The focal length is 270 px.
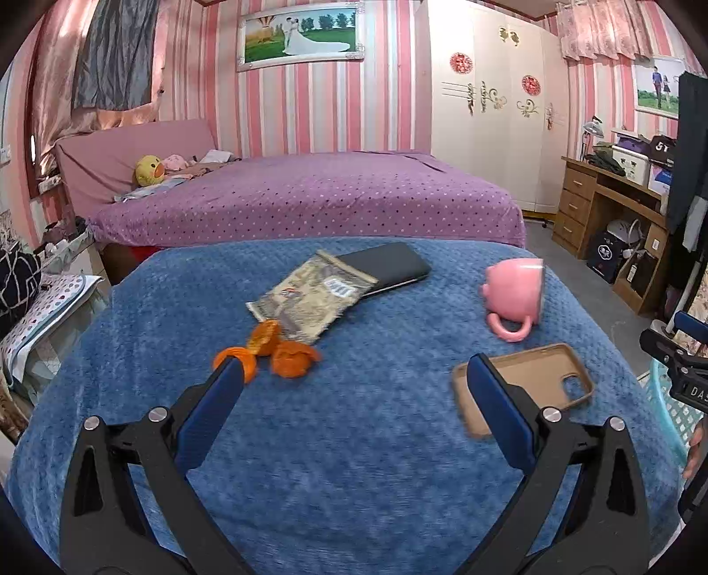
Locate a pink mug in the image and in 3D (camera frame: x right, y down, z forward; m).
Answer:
(516, 297), at (0.175, 0.016, 0.258)

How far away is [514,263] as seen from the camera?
0.272m

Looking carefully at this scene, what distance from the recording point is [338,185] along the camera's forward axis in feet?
3.249

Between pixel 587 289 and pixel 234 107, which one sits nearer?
pixel 587 289

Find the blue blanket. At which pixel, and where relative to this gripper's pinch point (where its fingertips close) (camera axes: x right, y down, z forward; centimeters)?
[354,465], offset (0.1, 9.3, 2.9)

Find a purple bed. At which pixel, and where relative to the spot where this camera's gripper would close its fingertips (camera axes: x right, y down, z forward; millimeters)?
[310, 199], offset (-152, -324, 800)

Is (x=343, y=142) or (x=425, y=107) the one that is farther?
(x=343, y=142)

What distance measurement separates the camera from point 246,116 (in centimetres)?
235.2

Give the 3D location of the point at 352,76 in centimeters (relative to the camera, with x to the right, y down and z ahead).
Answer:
(-1.2, -206.2, 219.1)

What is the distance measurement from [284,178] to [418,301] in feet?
3.368

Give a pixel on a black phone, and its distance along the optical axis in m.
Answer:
(390, 266), 0.359 m

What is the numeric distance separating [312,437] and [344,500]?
0.056m

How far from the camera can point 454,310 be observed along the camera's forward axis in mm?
305

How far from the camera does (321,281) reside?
0.312 metres

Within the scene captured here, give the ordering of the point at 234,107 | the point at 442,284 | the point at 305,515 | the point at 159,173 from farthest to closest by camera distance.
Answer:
the point at 234,107, the point at 159,173, the point at 442,284, the point at 305,515

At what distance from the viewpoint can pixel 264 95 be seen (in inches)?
88.65

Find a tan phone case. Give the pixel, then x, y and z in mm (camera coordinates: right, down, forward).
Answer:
[531,385], at (165, 96, 201)

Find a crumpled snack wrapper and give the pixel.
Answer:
[310,297]

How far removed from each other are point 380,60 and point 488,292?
288.6 centimetres

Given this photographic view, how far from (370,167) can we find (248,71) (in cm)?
213.6

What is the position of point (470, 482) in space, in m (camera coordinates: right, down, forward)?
(0.081, 0.140, 0.139)

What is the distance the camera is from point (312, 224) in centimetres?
95.3

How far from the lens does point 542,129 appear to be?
1862 millimetres
